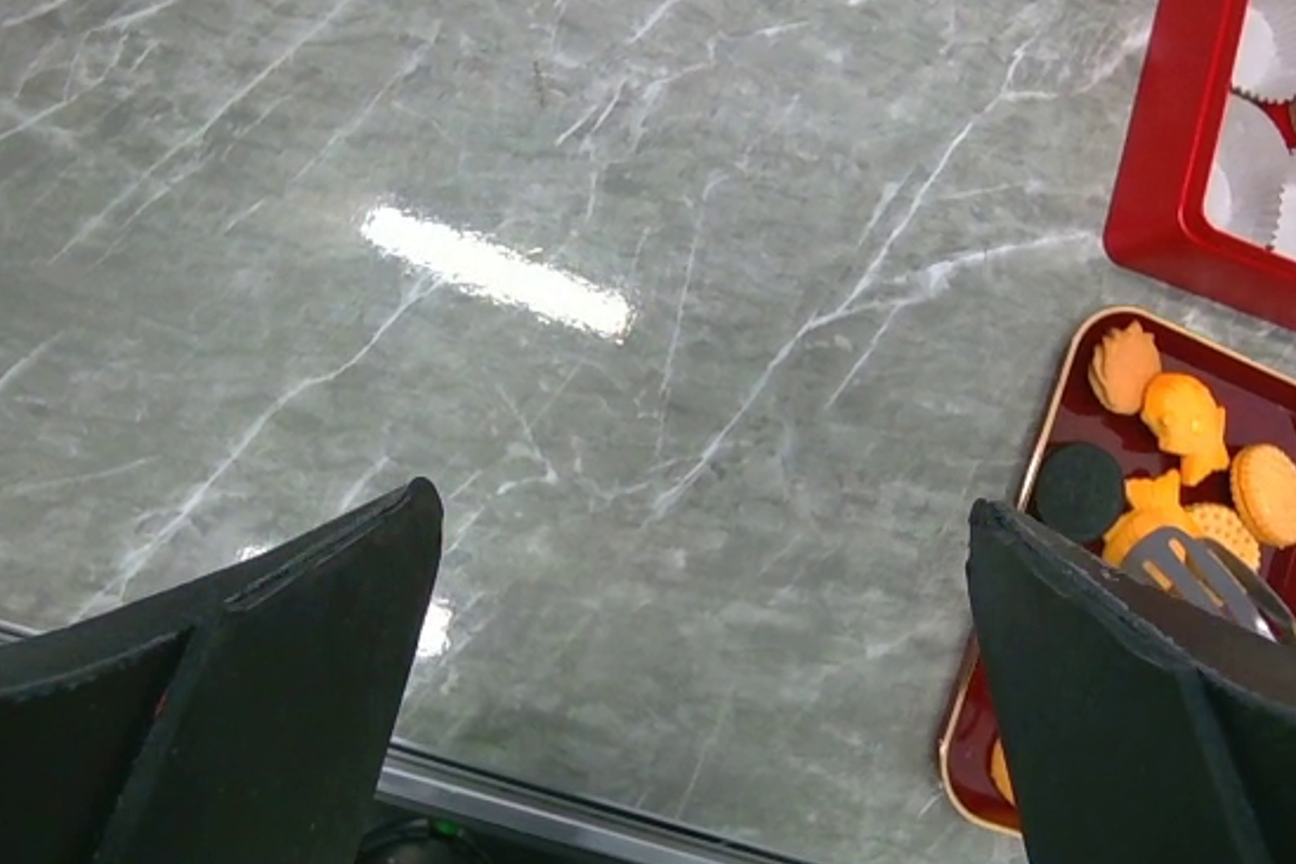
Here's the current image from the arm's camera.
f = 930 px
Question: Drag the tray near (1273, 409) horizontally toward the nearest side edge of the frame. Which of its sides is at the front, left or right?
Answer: Right.

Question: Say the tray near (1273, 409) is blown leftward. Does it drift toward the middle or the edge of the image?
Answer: The middle.

